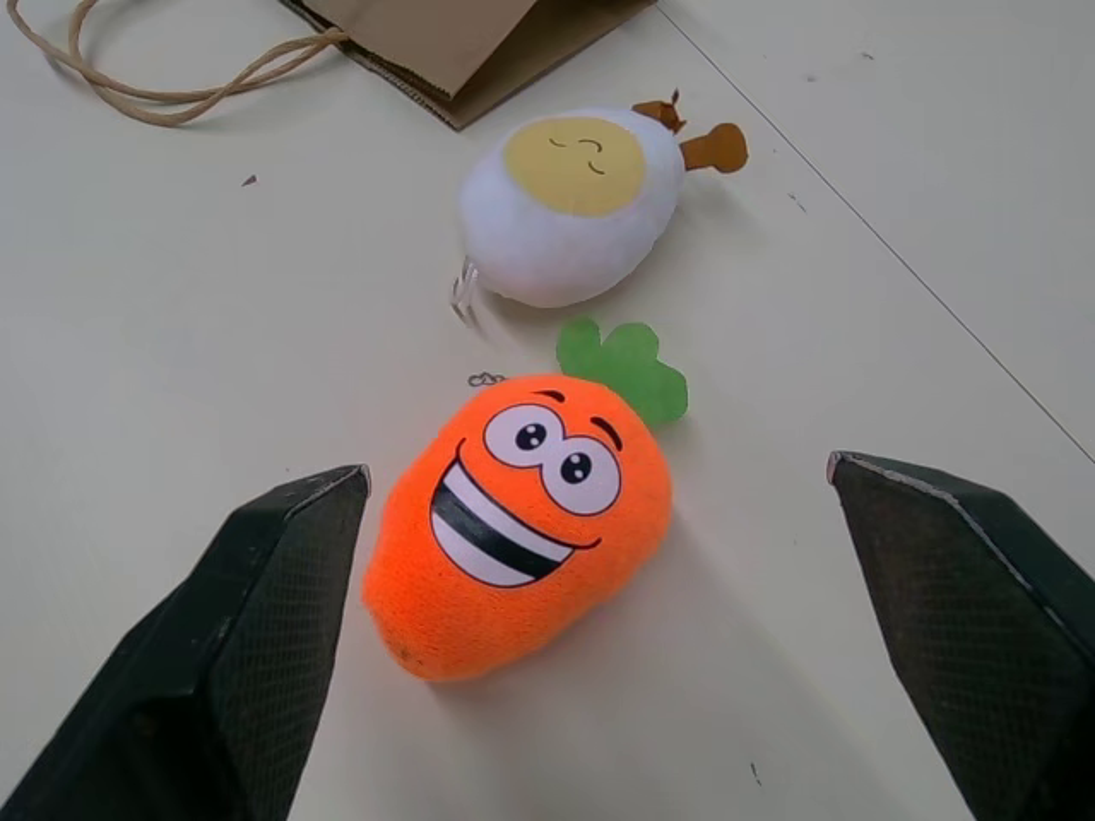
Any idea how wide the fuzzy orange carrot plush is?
The fuzzy orange carrot plush: about 5.9 centimetres.
